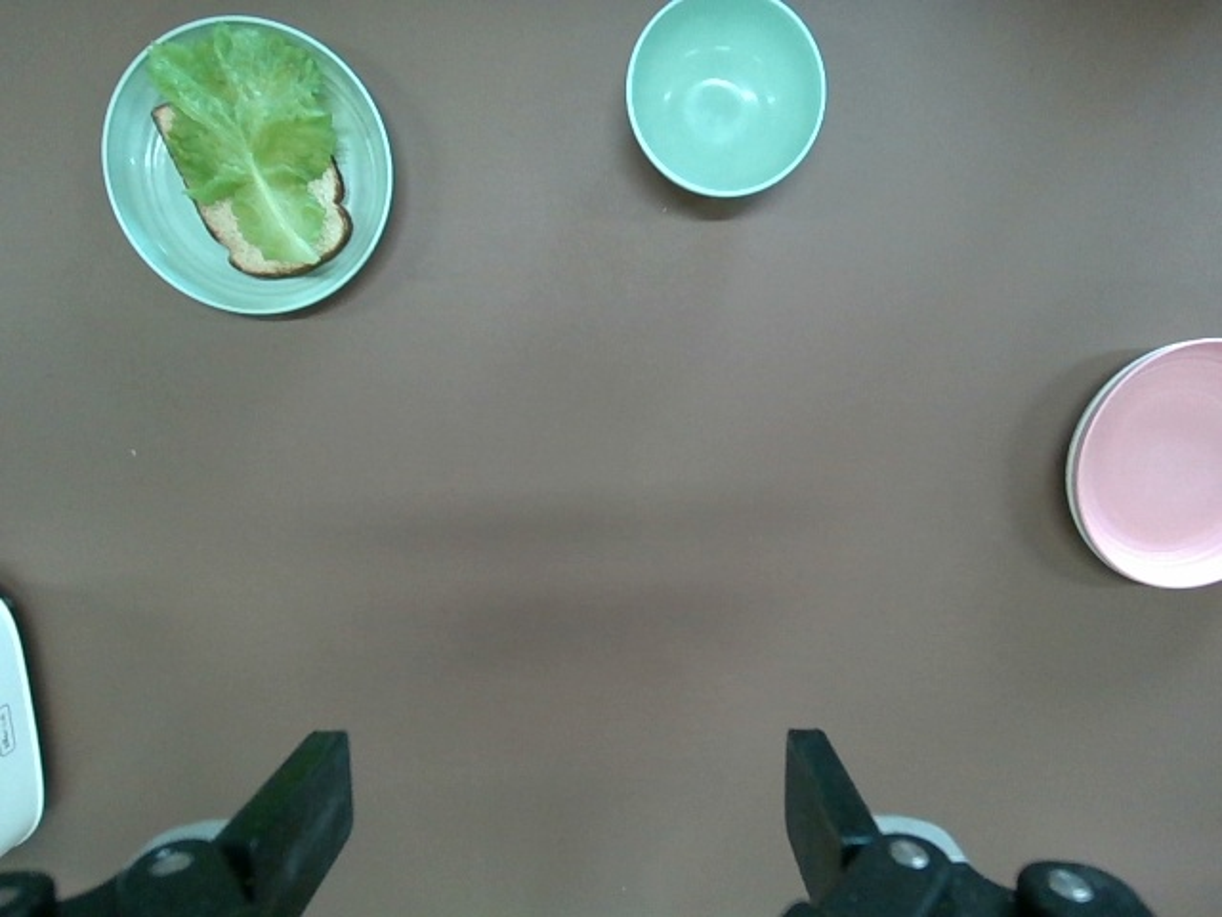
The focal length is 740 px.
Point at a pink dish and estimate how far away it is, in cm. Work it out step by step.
Position in the image: (1154, 465)
Edges: (1142, 356), (1142, 583)
Apparent size = 583 - 356 = 227 px
Real size ≈ 17.9 cm
Depth = focal length * real size / apparent size = 740 * 17.9 / 227 = 58.4 cm
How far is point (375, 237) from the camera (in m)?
0.530
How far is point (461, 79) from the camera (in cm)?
53.6
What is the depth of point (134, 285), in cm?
54.9
